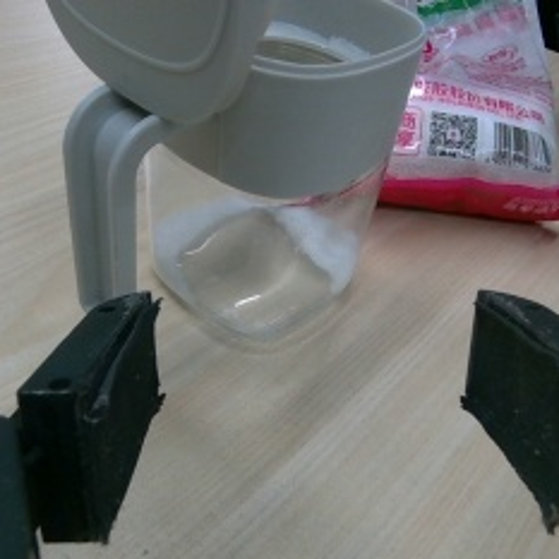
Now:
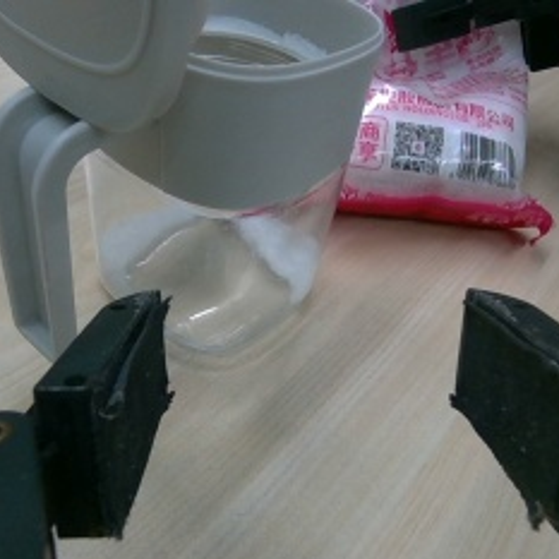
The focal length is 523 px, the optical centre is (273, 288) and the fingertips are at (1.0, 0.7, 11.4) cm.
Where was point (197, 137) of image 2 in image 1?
[254, 131]
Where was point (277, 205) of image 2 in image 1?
[323, 195]
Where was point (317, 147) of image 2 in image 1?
[360, 142]
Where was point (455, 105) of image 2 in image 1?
[487, 98]
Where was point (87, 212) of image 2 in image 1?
[145, 204]
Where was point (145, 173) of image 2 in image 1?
[203, 165]
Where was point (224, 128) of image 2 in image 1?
[278, 122]
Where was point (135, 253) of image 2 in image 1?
[187, 242]
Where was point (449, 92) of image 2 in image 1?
[481, 84]
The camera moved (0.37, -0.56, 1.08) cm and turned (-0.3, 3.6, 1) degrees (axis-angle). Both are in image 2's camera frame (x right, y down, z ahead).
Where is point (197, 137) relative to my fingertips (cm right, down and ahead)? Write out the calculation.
Same point in image 1: (254, 131)
Lens distortion: small
With the camera's turn undone = (254, 131) rotated by (0.3, -3.6, -1) degrees = (218, 128)
Parallax in x = 218 - 197 = 21 px
Pixels from centre = 218 - 273 = -55 px
Depth = (focal length * move right - pixels from centre * move ahead) / parallax = (523 * 0.37 - (-55) * 1.08) / 21 = (193.51 - (-59.4)) / 21 = 252.91 / 21 = 12.0 cm
Right of the camera = (x - centre x) * depth / focal length = (197 - 273) * 12.0 / 523 = -1.7 cm
Down from the camera = (y - centre y) * depth / focal length = (137 - 288) * 12.0 / 523 = -3.5 cm
From the fingertips = (right, down, depth) - fingertips = (-1.7, -3.5, 12.0) - (1.0, 0.7, 11.4) = (-2.7, -4.2, 0.6) cm
Is that point where the fingertips would close? no
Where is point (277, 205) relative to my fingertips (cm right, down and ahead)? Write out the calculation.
Same point in image 1: (323, 195)
Lens distortion: small
With the camera's turn undone = (323, 195) rotated by (0.3, -3.6, -1) degrees = (288, 192)
Parallax in y = 192 - 205 = -13 px
Pixels from centre = 192 - 288 = -96 px
Depth = (focal length * move down - pixels from centre * move ahead) / parallax = (523 * (-0.56) - (-96) * 1.08) / (-13) = (-292.88 - (-103.68)) / (-13) = -189.2 / (-13) = 14.6 cm
Right of the camera = (x - centre x) * depth / focal length = (277 - 273) * 14.6 / 523 = 0.1 cm
Down from the camera = (y - centre y) * depth / focal length = (205 - 288) * 14.6 / 523 = -2.3 cm
From the fingertips = (right, down, depth) - fingertips = (0.1, -2.3, 14.6) - (1.0, 0.7, 11.4) = (-0.9, -3.0, 3.2) cm
Is that point where the fingertips would close? no
